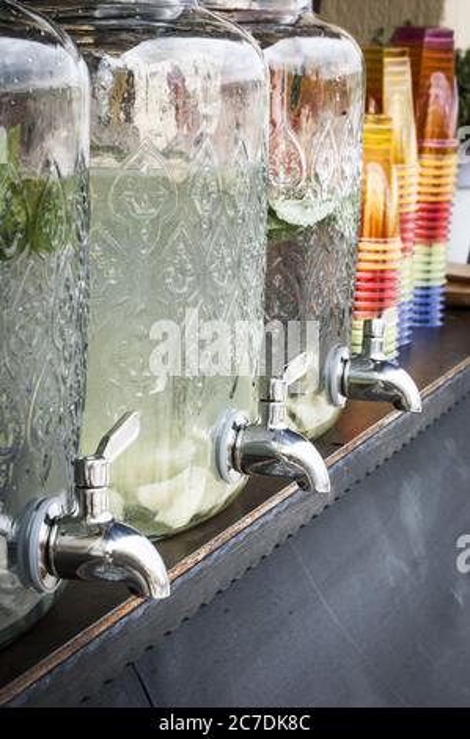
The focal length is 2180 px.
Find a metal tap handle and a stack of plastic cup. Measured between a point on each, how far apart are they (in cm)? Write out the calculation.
Metal tap handle: pixel (101, 470), depth ≈ 98.3 cm
Stack of plastic cup: pixel (403, 154), depth ≈ 159.9 cm
Difference in the image plane ≈ 27.4 cm
Depth difference = 159.9 - 98.3 = 61.6 cm
Distance = √(difference in the image plane² + depth difference²) = √(27.4² + 61.6²) = 67.4 cm
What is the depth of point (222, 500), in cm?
118.1
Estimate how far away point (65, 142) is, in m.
0.994
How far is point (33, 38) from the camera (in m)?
0.981
